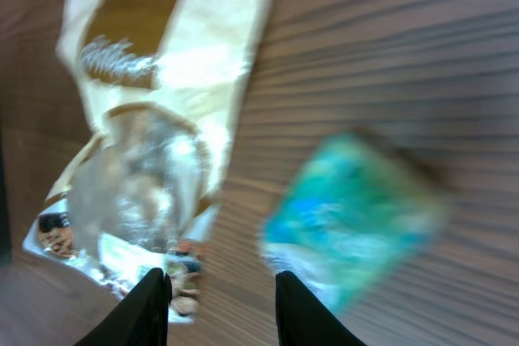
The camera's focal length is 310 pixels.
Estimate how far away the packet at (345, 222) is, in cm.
12.2
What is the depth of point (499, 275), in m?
0.125
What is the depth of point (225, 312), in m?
0.210
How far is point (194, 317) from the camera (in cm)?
22.8
